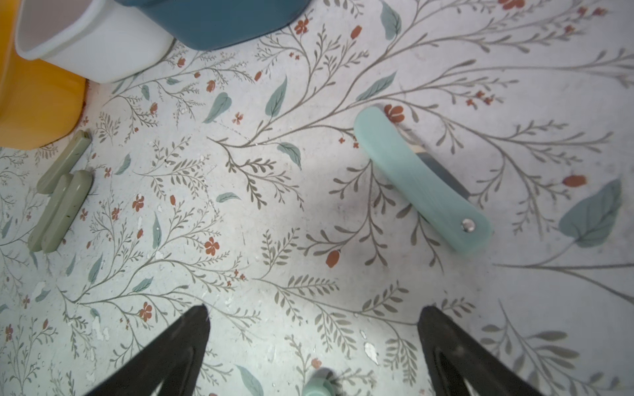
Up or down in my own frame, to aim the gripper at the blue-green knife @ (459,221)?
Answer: up
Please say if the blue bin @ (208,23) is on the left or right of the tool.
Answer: left
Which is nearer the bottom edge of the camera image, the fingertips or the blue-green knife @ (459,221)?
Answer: the fingertips
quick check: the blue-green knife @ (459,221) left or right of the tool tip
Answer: right
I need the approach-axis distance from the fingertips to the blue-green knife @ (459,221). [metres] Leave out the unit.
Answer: 0.036
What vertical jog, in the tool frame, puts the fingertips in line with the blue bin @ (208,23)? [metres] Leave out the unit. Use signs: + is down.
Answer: -0.121
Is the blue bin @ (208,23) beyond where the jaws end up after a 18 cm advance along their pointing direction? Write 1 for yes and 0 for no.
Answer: 0
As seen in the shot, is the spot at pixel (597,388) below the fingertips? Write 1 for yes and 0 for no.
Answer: 1
